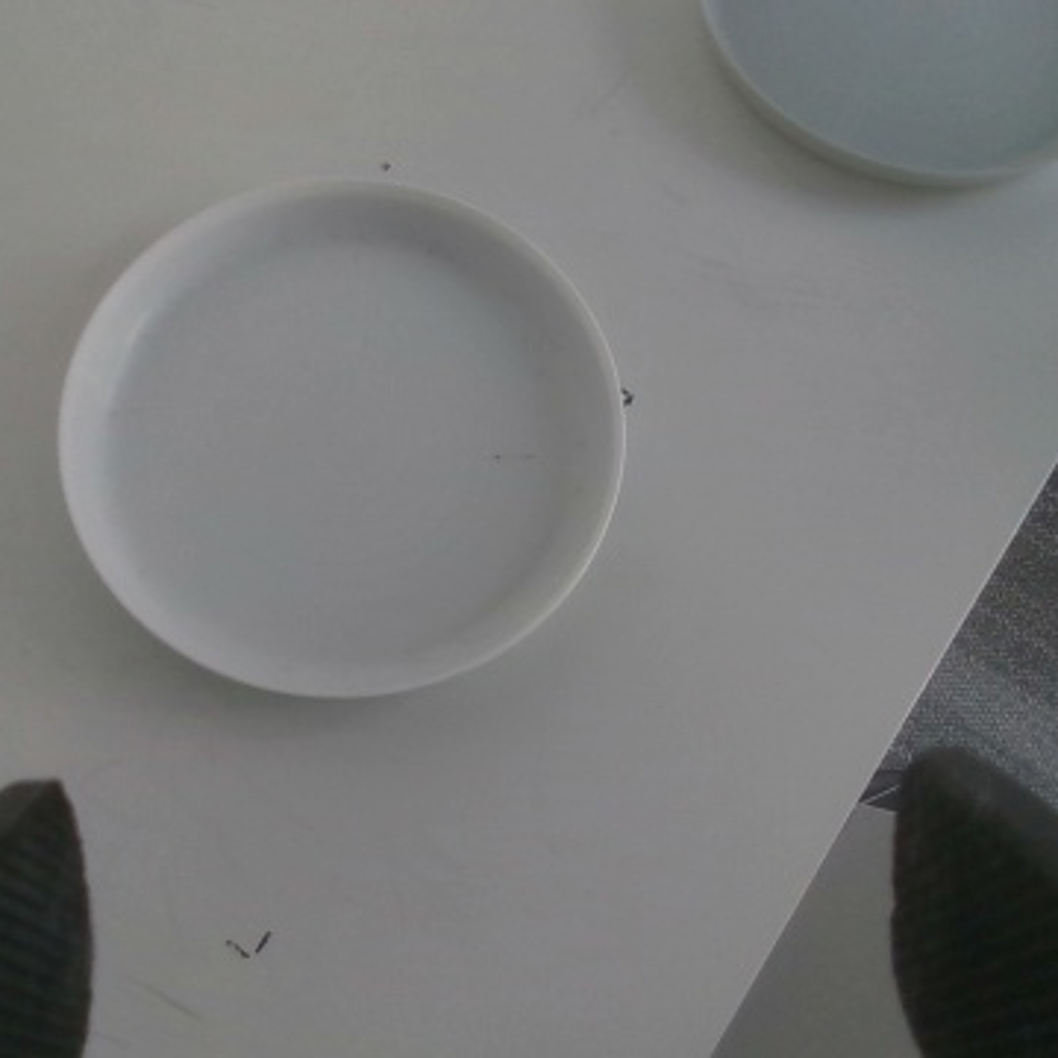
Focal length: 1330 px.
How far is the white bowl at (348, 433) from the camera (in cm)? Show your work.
True span ≈ 17.6 cm
Opposite edges: (60, 439), (624, 439)
Span in the image = 624 − 60 = 564 px
Depth = focal length × true span / span in the image = 1330 × 17.6 / 564 = 41.5 cm
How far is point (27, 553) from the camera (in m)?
0.425
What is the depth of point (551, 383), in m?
0.439
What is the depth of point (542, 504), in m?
0.419
